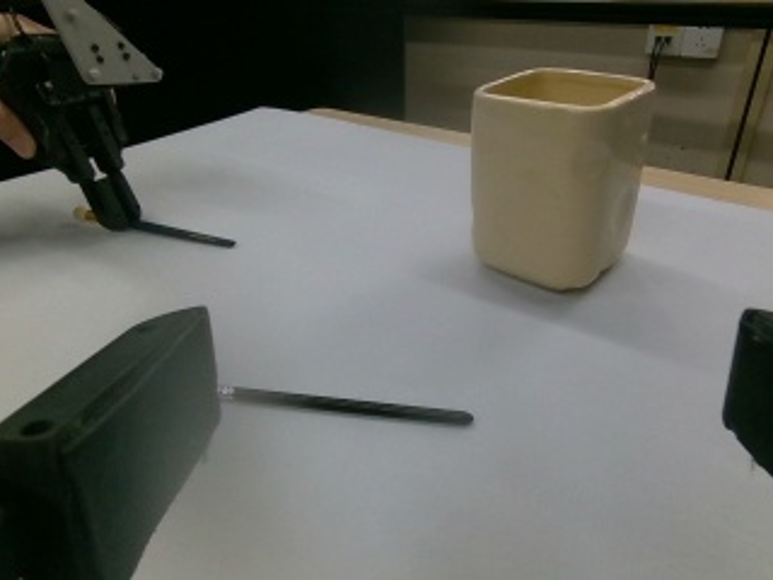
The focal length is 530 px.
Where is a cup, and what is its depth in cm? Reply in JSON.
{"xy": [559, 117], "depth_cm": 25.5}
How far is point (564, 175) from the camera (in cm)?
26.7
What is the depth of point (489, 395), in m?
0.245
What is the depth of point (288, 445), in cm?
22.6
